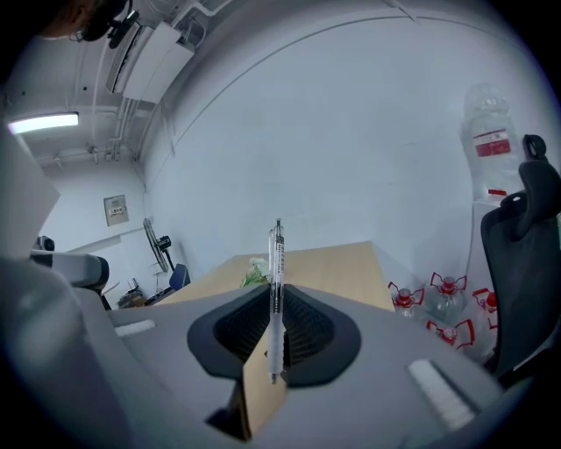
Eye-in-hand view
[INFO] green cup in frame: no
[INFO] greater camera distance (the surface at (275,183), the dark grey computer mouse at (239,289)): not in view
[INFO] distance from camera to the surface at (223,131): 88.2 cm
[INFO] wooden table position in the image: (333,262)
